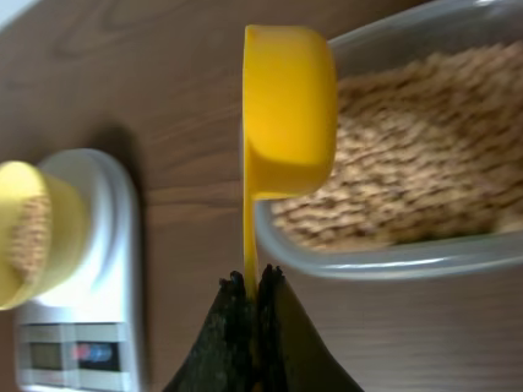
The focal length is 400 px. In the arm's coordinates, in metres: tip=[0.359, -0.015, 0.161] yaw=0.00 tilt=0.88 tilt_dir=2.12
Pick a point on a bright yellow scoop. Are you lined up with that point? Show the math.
Bright yellow scoop: at (289, 90)
Spot straight below the gripper: (397, 299)
Gap right in the image: about 0.010 m (measured in the arm's xy plane; from this camera angle, the point appears left of the landing spot)
Gap up in the image: about 0.060 m
Image right, in the arm's axes = (cos(yaw), sin(yaw)) = (cos(0.00), sin(0.00)) = (1.000, 0.000)
Image up, in the arm's axes = (-sin(yaw), cos(yaw)) = (0.000, 1.000)
Move = gap right * image right + gap up * image up = 0.010 * (1.000, 0.000) + 0.060 * (0.000, 1.000) = (0.010, 0.060) m
Target = tip + move = (0.359, -0.015) + (0.010, 0.060) = (0.369, 0.045) m
Distance to move = sqrt(0.010^2 + 0.060^2) = 0.061 m
Lined up (within 0.02 m)? 0.061 >= 0.02, so no
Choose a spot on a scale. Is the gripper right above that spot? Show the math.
Scale: at (80, 344)
Spot straight below the gripper: (397, 299)
Gap right in the image: about -0.264 m
Gap up in the image: about -0.043 m
Image right, in the arm's axes = (cos(yaw), sin(yaw)) = (cos(0.00), sin(0.00)) = (1.000, 0.000)
Image up, in the arm's axes = (-sin(yaw), cos(yaw)) = (0.000, 1.000)
Move = gap right * image right + gap up * image up = -0.264 * (1.000, 0.000) + (-0.043) * (0.000, 1.000) = (-0.264, -0.043) m
Target = tip + move = (0.359, -0.015) + (-0.264, -0.043) = (0.095, -0.058) m
Distance to move = sqrt((-0.264)^2 + (-0.043)^2) = 0.267 m
Lined up (within 0.02 m)? 0.267 >= 0.02, so no
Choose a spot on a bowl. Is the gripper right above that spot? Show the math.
Bowl: at (505, 12)
Spot straight below the gripper: (397, 299)
Gap right in the image: about 0.072 m
Gap up in the image: about 0.122 m
Image right, in the arm's axes = (cos(yaw), sin(yaw)) = (cos(0.00), sin(0.00)) = (1.000, 0.000)
Image up, in the arm's axes = (-sin(yaw), cos(yaw)) = (0.000, 1.000)
Move = gap right * image right + gap up * image up = 0.072 * (1.000, 0.000) + 0.122 * (0.000, 1.000) = (0.072, 0.122) m
Target = tip + move = (0.359, -0.015) + (0.072, 0.122) = (0.431, 0.107) m
Distance to move = sqrt(0.072^2 + 0.122^2) = 0.142 m
Lined up (within 0.02 m)? 0.142 >= 0.02, so no
